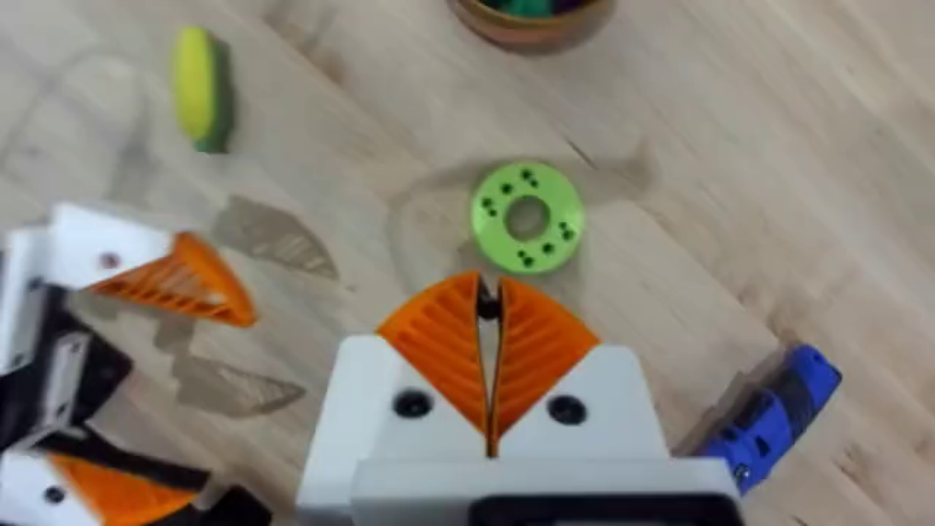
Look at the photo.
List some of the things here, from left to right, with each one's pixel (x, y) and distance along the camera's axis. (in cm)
1. yellow green sponge: [203, 89], 39.0 cm
2. green ring: [509, 183], 42.3 cm
3. brown bowl: [573, 27], 35.6 cm
4. blue tool: [758, 434], 44.9 cm

